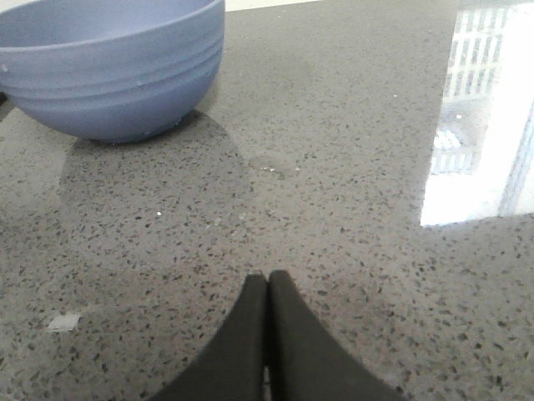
Move the end effector until it points at the light blue bowl at <103, 70> — how far in each direction, sideways and vertical? A rough figure will do.
Answer: 80 mm to the left and 56 mm up to line up with the light blue bowl at <103, 70>.
how much further forward from the fingertips to the light blue bowl at <103, 70>
A rough figure will do.
Answer: 109 mm.
